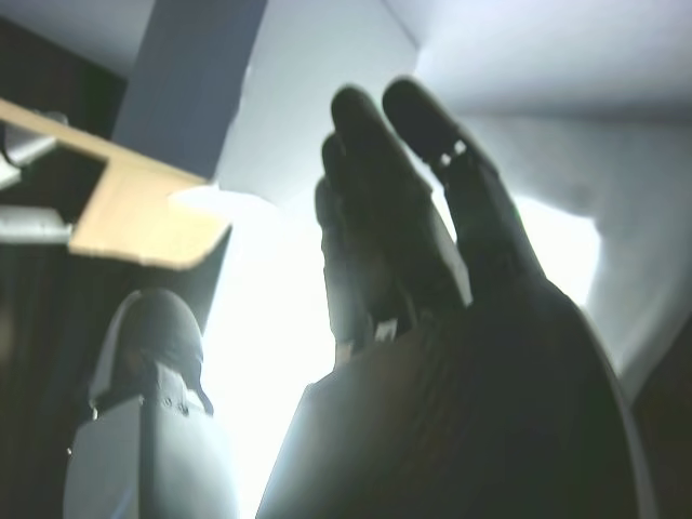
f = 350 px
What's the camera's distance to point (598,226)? around 29.5 cm
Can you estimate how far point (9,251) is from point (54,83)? around 32.3 cm
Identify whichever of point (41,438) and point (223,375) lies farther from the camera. point (41,438)
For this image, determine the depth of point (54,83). around 63.4 cm
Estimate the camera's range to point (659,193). around 27.6 cm
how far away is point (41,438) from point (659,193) around 110.1 cm
